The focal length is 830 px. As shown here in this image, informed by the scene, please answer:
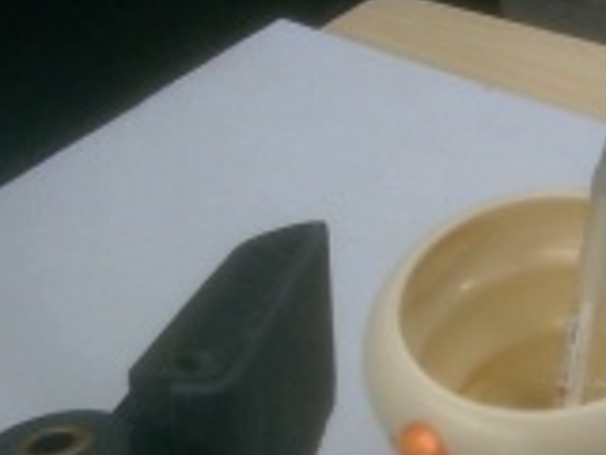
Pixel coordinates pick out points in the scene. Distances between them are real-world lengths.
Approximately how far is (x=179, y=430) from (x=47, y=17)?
82.2cm

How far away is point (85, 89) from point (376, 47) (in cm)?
38.9

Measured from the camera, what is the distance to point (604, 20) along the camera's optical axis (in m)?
1.871

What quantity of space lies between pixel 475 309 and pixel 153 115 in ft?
1.149

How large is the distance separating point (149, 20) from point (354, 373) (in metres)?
0.645

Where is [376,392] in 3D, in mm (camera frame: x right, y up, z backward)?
(20, -43, -216)

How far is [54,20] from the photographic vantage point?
33.10 inches

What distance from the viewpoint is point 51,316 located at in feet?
1.400

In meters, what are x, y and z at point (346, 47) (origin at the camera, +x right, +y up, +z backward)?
(0.031, 0.120, -0.558)

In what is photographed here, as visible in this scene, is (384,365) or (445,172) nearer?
(384,365)

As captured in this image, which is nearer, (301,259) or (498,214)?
(301,259)

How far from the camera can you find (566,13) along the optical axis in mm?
1938

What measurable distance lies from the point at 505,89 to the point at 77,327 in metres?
0.280

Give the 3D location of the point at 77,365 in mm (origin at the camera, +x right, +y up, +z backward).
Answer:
(-96, -61, -395)

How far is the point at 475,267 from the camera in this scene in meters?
0.247

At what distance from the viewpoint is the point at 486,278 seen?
24.8cm

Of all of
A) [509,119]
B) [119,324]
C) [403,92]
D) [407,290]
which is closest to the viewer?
[407,290]

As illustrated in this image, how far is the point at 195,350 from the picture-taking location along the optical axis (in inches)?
3.00

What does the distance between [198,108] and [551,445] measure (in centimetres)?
40.5

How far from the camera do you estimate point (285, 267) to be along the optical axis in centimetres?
9.0

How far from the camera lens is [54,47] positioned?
84.8 centimetres

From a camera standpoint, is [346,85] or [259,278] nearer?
[259,278]

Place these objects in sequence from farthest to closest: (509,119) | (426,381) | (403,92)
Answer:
(403,92)
(509,119)
(426,381)
